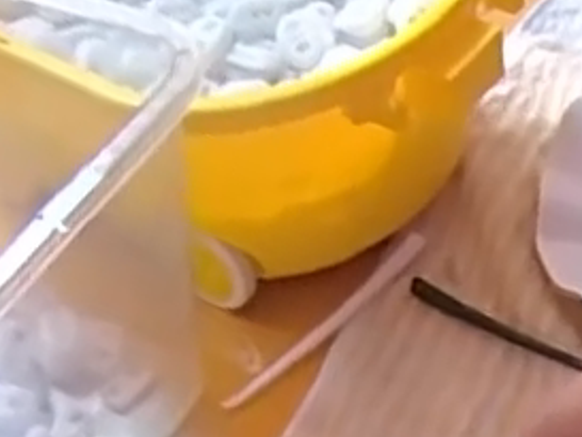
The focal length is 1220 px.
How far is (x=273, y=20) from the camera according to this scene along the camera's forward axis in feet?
1.483

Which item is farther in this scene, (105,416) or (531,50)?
(531,50)

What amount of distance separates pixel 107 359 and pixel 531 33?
238mm

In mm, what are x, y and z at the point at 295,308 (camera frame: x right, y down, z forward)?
(2, 33, 448)

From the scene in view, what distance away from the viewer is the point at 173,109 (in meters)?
0.305

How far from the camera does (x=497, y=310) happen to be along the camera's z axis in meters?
0.421

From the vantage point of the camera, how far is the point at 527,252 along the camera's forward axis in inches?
16.69

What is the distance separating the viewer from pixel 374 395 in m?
0.408

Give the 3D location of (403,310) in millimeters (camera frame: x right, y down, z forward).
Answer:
(40, 33, 430)

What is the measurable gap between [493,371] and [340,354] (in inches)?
2.12

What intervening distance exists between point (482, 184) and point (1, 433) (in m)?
0.197

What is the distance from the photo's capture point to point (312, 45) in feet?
1.432

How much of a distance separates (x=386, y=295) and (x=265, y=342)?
4.8 cm

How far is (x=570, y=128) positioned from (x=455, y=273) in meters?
0.071

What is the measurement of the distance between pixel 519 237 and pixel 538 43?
12.6 centimetres

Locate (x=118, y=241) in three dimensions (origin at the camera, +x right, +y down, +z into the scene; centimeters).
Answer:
(-6.5, 0.9, 46.5)

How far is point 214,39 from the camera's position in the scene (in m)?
0.451

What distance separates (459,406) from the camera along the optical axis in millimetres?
397

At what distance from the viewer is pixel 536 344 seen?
15.86 inches
